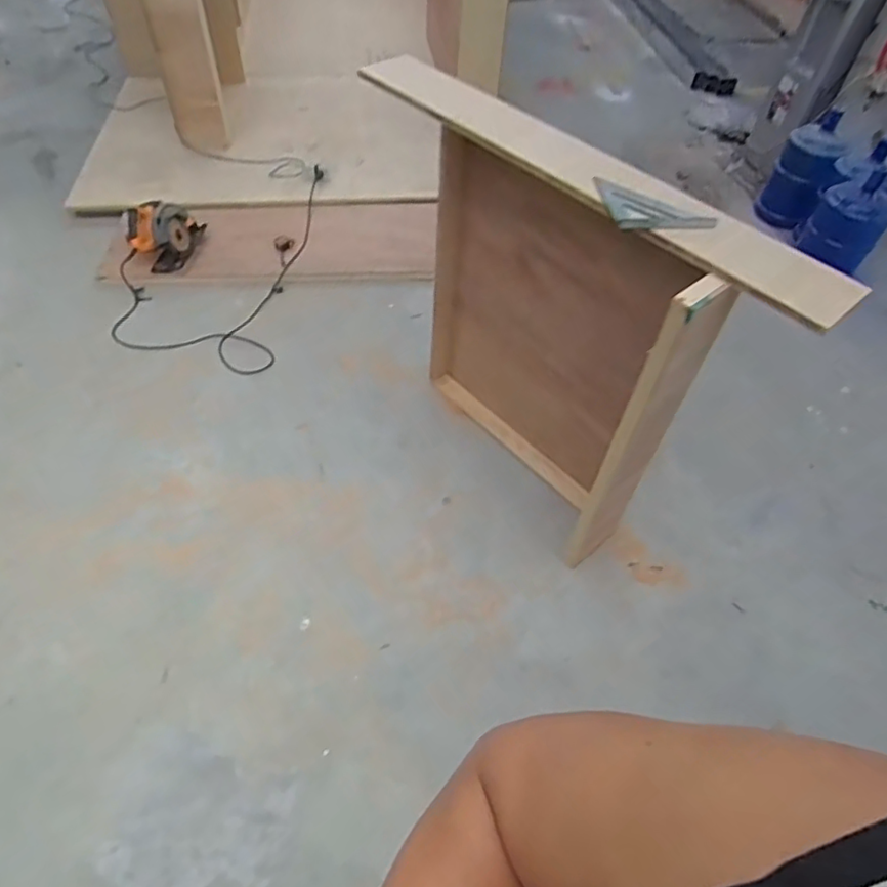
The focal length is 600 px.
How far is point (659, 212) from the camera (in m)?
1.065
